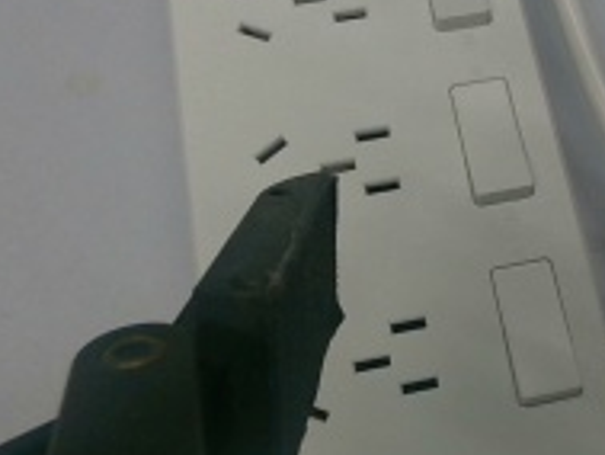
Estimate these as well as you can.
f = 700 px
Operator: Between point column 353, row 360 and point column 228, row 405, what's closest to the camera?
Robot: Point column 228, row 405
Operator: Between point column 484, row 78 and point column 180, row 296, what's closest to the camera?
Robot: Point column 484, row 78
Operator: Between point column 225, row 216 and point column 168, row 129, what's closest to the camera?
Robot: Point column 225, row 216
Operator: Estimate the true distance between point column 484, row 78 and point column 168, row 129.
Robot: About 8.6cm
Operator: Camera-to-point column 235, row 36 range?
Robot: About 17.0cm
